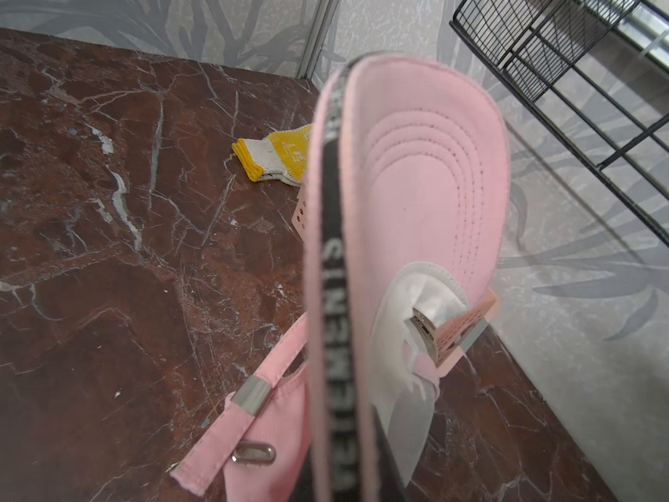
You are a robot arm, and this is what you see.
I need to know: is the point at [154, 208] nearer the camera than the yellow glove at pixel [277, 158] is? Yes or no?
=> Yes
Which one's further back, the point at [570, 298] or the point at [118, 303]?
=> point at [570, 298]
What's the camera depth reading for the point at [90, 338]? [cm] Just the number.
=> 26.8
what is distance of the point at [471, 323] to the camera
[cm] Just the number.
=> 39.5
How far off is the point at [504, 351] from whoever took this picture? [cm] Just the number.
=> 49.5
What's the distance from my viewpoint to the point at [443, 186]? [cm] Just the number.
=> 12.3
